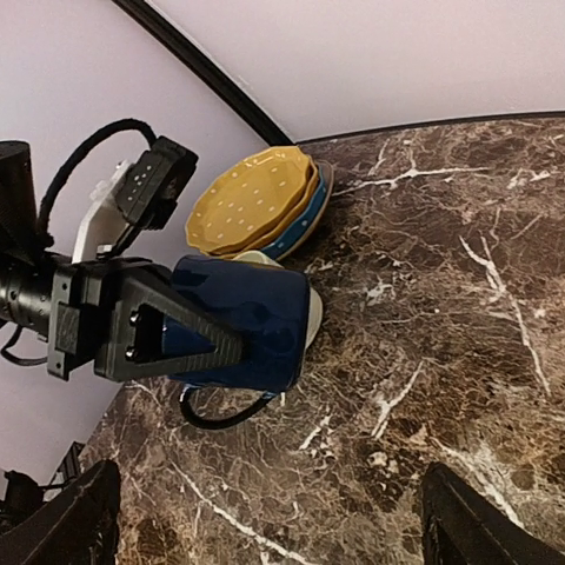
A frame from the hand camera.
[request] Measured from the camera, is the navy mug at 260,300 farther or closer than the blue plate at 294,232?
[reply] Closer
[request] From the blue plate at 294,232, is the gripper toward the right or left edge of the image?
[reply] Left
